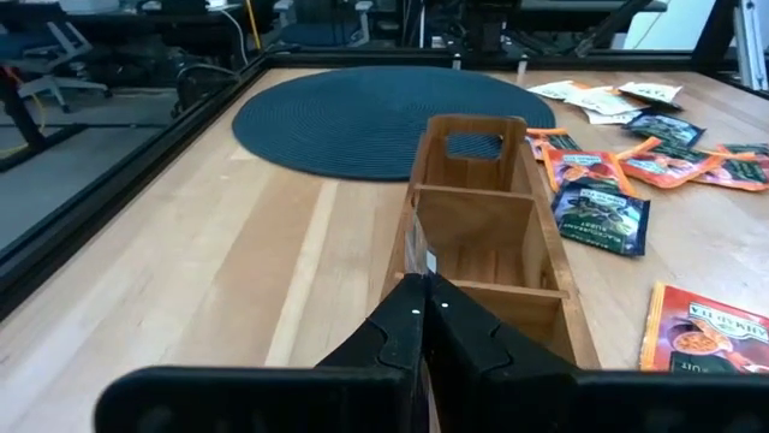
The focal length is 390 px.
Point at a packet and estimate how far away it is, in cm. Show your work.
Pixel: (591, 167)
Endpoints: (547, 170), (624, 174)
Span in the image = √((624 − 547)² + (174 − 170)²) = 77 px
True span ≈ 6.5 cm
Distance from the camera = focal length × true span ÷ span in the image = 390 × 6.5 ÷ 77 = 32.9 cm
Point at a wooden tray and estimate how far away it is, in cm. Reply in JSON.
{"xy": [478, 200], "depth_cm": 22.5}
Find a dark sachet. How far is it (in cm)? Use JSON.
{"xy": [657, 125], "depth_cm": 41.8}
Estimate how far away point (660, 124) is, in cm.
42.1
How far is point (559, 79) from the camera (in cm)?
59.9
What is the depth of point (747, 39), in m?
0.572
